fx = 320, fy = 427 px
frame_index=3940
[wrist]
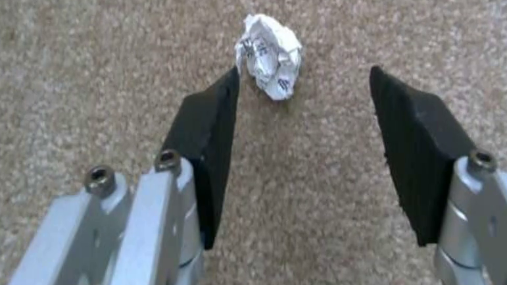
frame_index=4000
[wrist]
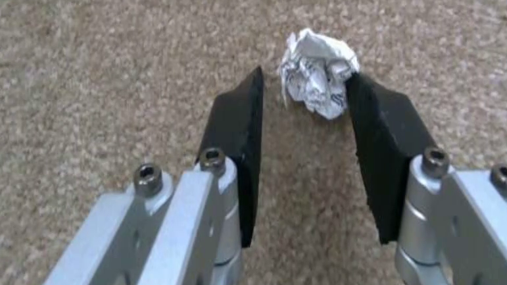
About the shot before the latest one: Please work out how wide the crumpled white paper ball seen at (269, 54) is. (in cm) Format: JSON {"value_cm": 3.2}
